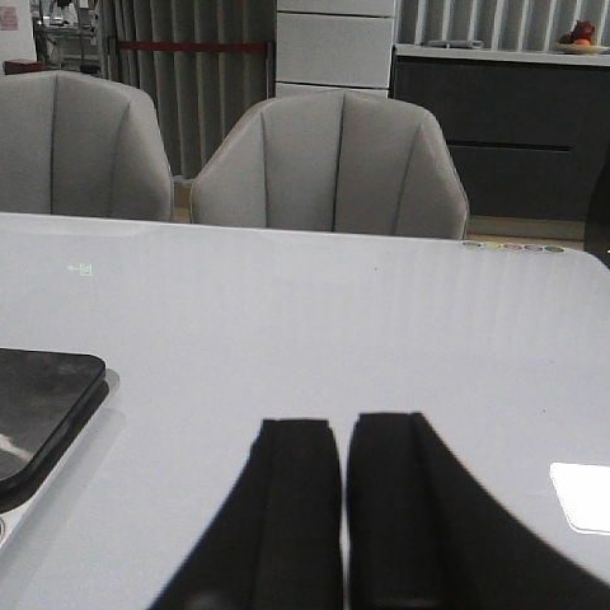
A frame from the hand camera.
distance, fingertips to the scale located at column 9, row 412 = 340 mm.
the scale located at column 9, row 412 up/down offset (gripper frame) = Down: 136 mm.
